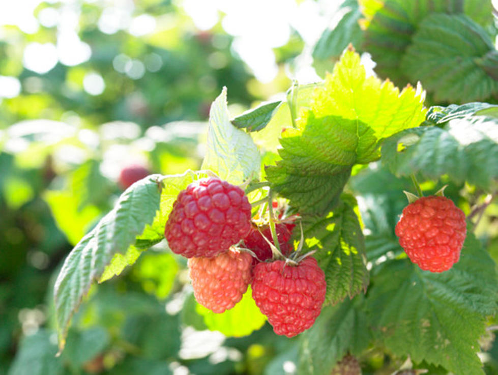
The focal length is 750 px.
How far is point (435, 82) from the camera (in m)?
0.263
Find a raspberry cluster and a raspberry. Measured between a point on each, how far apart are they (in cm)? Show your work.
Raspberry cluster: pixel (237, 268), depth ≈ 19.9 cm
Raspberry: pixel (208, 219), depth ≈ 18.7 cm
Offset in the image plane ≈ 1.5 cm
Depth offset = 19.9 - 18.7 = 1.2 cm
Distance = √(offset in the image plane² + depth offset²) = √(1.5² + 1.2²) = 1.9 cm
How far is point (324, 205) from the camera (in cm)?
20.7
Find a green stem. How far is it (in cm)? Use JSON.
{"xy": [272, 223], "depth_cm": 19.8}
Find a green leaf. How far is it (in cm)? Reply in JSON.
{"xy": [104, 248], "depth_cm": 17.9}
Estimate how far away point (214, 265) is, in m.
0.197
